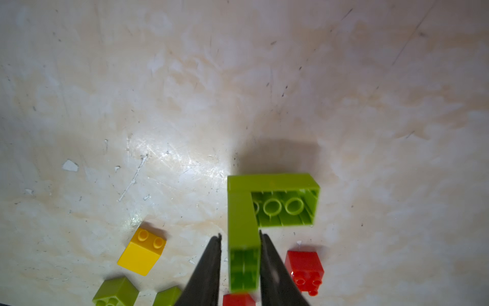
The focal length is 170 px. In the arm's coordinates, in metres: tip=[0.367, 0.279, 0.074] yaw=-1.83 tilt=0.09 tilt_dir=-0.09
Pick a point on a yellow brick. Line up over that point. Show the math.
Yellow brick: pixel (141, 254)
Where the gripper would land: (239, 244)
Offset right in the picture: about -0.095 m
Offset up in the picture: about -0.069 m
Picture right, in the arm's axes = (cos(yaw), sin(yaw)) = (cos(-1.83), sin(-1.83)) = (-0.256, -0.967)
Picture up, in the arm's axes = (-sin(yaw), cos(yaw)) = (0.967, -0.256)
Move = offset right * picture right + offset up * picture up = -0.095 * (-0.256, -0.967) + (-0.069) * (0.967, -0.256) = (-0.042, 0.110) m
Goal = tip + move = (0.367, 0.279) + (-0.042, 0.110) = (0.325, 0.389) m
Distance to move = sqrt((-0.042)^2 + 0.110^2) = 0.118 m
Lined up to begin with (within 0.02 m)? 0.118 >= 0.02, so no
